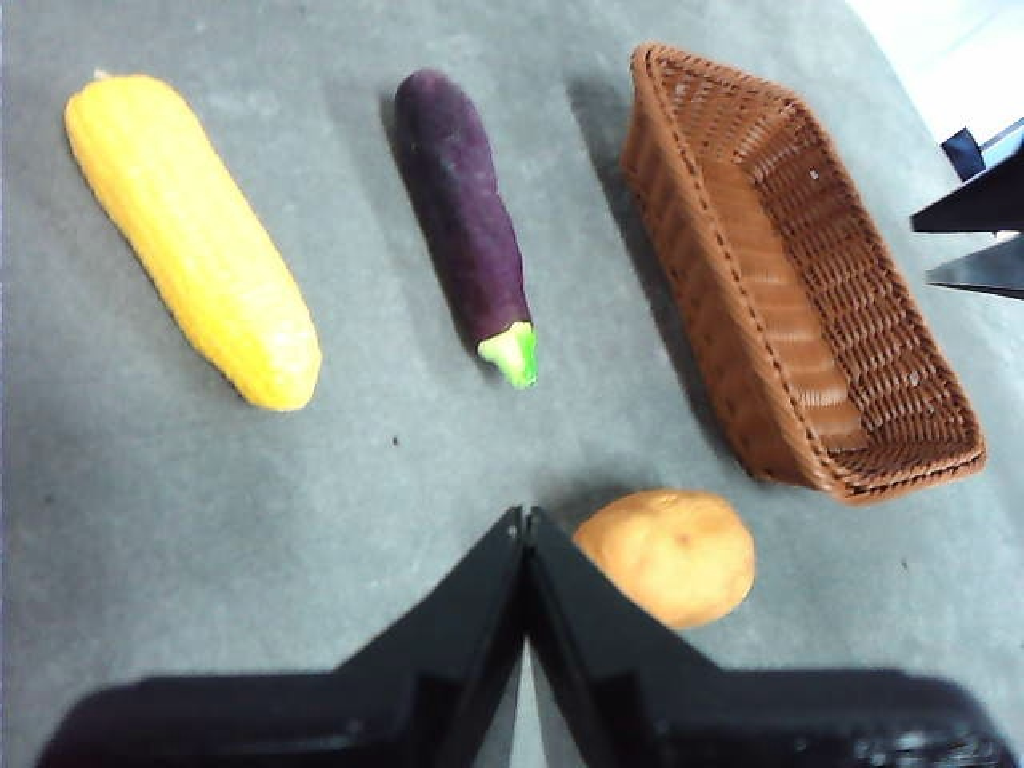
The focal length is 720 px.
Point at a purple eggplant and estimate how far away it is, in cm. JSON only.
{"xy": [466, 218], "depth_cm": 32.9}
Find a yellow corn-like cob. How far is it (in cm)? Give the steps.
Location: (192, 242)
Edge pixels: (148, 271), (251, 208)
Size in pixels = √((251 - 148)² + (271 - 208)²) = 121 px
Physical size ≈ 4.1 cm
Depth = focal length · physical size / size in pixels = 720 · 4.1 / 121 = 24.4 cm
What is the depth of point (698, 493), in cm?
30.9
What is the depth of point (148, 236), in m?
0.249
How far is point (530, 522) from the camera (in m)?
0.123
